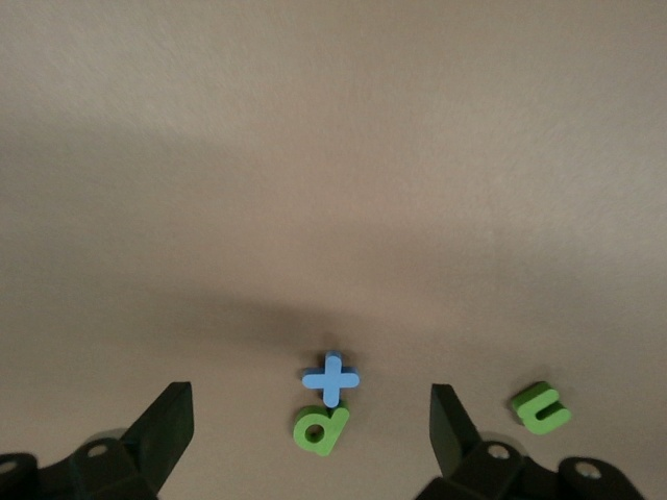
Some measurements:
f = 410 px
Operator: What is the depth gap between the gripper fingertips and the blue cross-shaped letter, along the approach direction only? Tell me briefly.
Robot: Approximately 4.7 centimetres.
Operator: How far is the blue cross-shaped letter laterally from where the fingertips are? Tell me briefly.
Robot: About 0.8 centimetres to the right.
